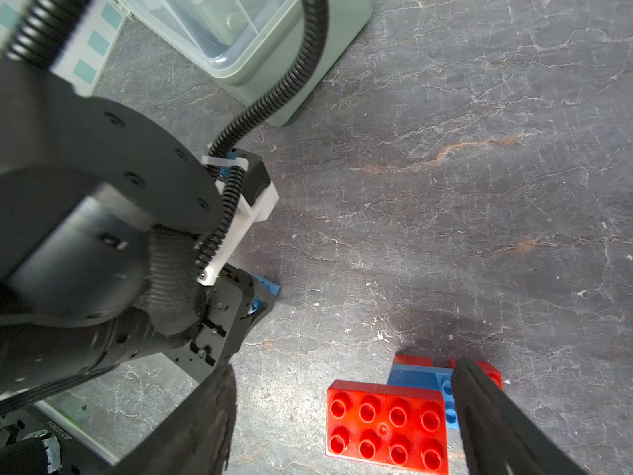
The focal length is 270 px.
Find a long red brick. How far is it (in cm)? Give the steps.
Position in the image: (387, 424)
Endpoints: (327, 421), (446, 433)
Apparent size = √((446 - 327)² + (433 - 421)²) = 120 px
True size ≈ 6.4 cm
Distance from the camera = focal length · true size / apparent size = 270 · 6.4 / 120 = 14.4 cm
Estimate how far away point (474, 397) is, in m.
0.078
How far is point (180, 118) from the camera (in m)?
0.397
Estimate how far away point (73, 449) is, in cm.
31.5
